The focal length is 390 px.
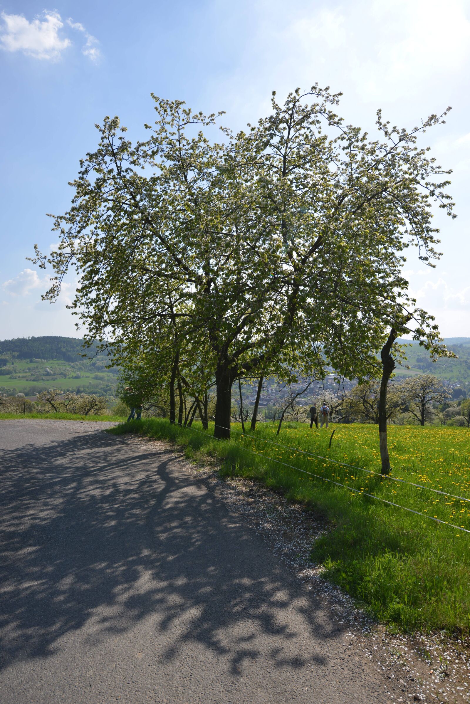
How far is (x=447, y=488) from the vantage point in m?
8.72

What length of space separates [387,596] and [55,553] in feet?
14.1

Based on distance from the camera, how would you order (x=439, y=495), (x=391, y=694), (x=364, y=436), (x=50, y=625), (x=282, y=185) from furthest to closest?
(x=364, y=436) → (x=282, y=185) → (x=439, y=495) → (x=50, y=625) → (x=391, y=694)

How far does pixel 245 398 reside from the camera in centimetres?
2289

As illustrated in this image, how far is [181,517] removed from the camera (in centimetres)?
683

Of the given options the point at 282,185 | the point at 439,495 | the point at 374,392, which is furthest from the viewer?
the point at 374,392

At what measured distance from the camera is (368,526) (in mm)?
5848

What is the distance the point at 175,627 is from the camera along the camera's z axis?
3.78 metres

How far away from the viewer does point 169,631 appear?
12.2 ft

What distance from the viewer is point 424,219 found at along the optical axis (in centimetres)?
1134

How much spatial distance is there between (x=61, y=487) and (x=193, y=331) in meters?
5.10

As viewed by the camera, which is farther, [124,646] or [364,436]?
[364,436]

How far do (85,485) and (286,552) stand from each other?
17.4 ft

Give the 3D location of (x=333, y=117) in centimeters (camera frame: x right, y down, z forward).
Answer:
(320, -762, 1263)

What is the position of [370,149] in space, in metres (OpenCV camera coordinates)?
(4.26, -6.37, 12.19)

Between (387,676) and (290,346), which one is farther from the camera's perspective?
(290,346)

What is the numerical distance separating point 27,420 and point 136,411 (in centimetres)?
896

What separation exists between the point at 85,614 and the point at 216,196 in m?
10.8

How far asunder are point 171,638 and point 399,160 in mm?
13291

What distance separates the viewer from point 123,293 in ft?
42.3

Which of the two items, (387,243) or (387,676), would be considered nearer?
(387,676)

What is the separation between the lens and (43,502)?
7.61m

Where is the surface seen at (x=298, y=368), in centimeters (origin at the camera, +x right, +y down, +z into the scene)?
(247, 65, 1505)
